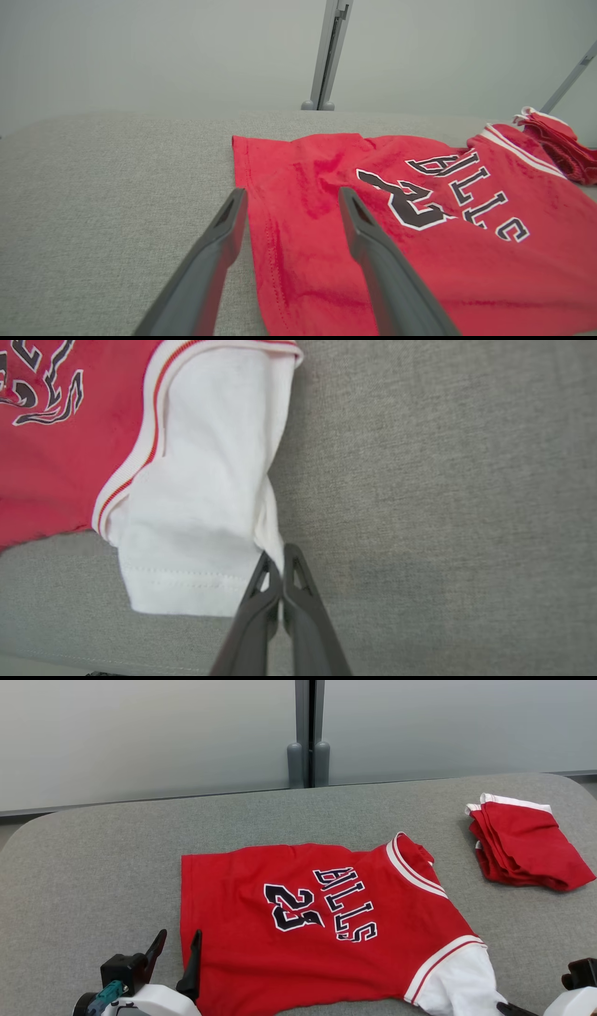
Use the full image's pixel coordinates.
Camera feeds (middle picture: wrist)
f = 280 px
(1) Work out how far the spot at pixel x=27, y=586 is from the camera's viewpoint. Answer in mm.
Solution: 199 mm, roughly.
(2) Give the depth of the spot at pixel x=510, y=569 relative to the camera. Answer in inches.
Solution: About 4.4 in from the camera.
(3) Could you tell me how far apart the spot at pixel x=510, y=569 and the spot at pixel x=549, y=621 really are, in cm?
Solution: Best guess: 2.3 cm.
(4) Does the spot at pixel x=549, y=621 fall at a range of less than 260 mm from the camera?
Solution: yep
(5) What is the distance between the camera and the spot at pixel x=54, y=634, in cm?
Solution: The depth is 19.2 cm.
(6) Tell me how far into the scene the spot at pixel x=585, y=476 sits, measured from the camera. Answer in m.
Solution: Approximately 0.101 m.
